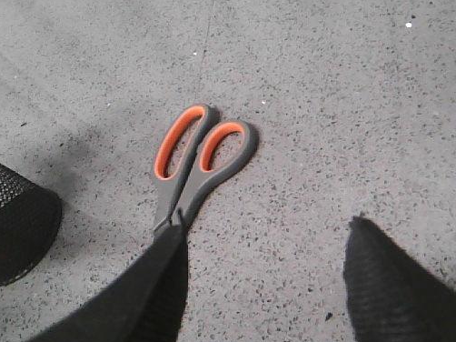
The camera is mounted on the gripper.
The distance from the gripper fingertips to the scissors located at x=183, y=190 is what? 20.6 centimeters.
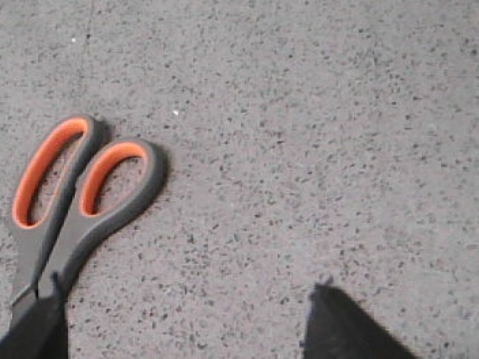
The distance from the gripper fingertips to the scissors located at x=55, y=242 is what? 20.7 centimeters.
